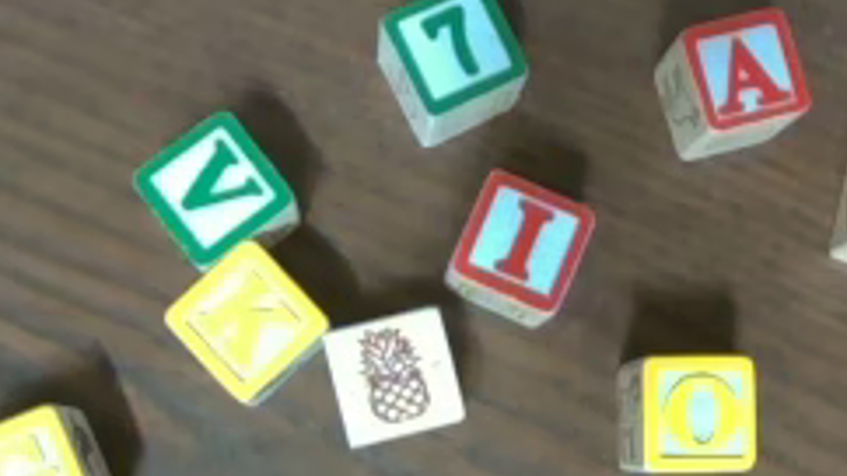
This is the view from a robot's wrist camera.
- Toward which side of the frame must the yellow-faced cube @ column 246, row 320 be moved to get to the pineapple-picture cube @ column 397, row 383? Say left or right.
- right
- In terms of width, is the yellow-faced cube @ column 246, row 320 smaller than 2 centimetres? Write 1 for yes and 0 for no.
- 0
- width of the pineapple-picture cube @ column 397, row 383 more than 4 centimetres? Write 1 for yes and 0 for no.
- 0
